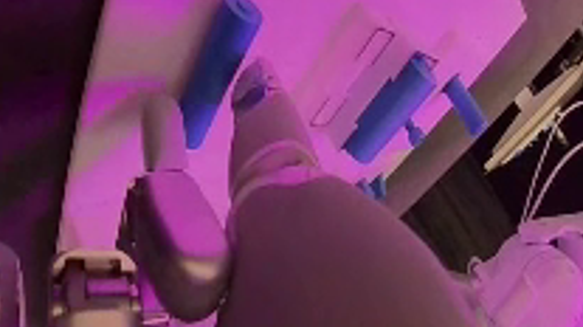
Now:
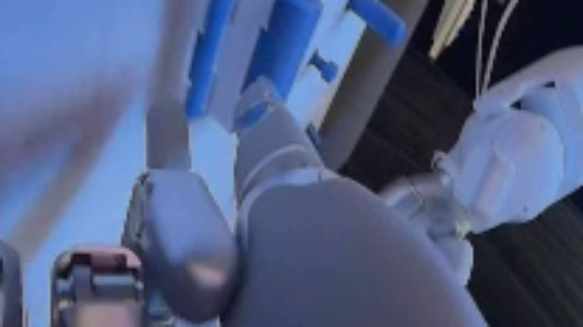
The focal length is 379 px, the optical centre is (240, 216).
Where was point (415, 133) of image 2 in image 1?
[453, 236]
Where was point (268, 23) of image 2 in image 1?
[396, 77]
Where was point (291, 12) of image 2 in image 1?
[415, 77]
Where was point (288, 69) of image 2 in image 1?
[395, 121]
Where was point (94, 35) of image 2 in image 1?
[286, 21]
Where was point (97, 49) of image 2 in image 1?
[283, 32]
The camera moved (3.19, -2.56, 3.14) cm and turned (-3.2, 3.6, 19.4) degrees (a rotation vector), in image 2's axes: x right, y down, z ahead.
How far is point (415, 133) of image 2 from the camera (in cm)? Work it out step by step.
Same point in image 1: (453, 236)
Lens distortion: too large to triangulate
Depth ≈ 175.3 cm
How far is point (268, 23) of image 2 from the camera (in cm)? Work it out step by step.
Same point in image 1: (396, 77)
Lens distortion: too large to triangulate
Depth ≈ 15.3 cm
